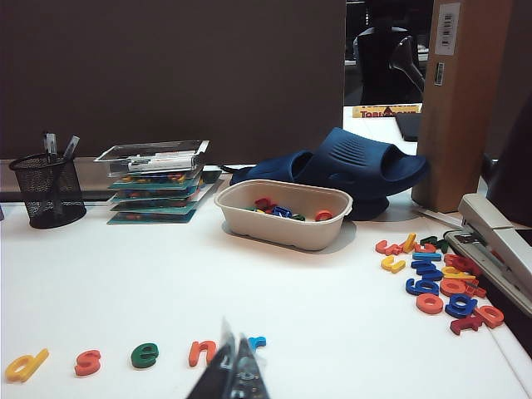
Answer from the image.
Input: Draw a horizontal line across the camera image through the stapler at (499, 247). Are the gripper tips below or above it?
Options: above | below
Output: below
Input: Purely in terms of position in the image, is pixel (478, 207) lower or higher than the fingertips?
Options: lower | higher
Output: higher
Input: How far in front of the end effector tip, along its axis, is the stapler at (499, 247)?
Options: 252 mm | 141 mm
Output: 252 mm
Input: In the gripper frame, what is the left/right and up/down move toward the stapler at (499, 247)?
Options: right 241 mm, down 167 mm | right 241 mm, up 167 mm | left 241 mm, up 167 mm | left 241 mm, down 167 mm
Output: right 241 mm, down 167 mm
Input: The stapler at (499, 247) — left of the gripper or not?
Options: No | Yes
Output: No
